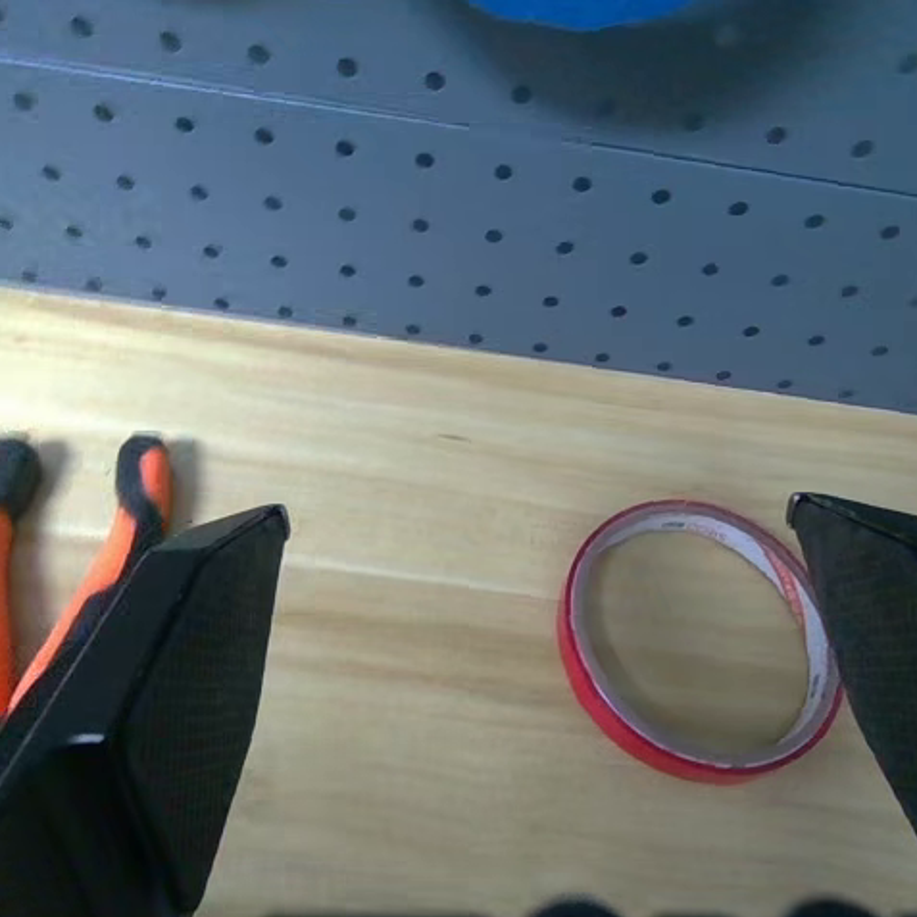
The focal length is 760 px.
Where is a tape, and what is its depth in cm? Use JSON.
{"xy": [658, 748], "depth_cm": 20.4}
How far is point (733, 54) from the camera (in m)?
0.191
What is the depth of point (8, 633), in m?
0.206
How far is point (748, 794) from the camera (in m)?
0.208
